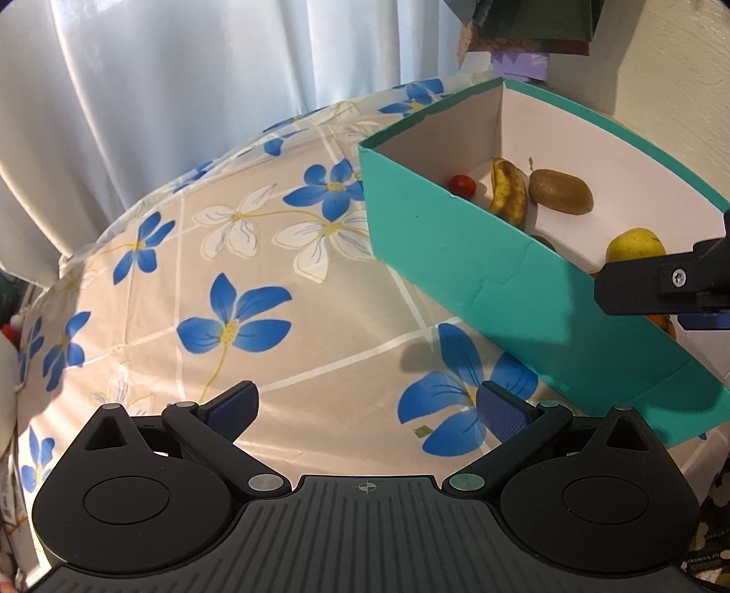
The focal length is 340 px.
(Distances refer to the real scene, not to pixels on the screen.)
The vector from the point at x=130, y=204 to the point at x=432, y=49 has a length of 0.581 metres.
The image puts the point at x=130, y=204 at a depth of 0.422 metres.
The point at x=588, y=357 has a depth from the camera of 0.166 metres.
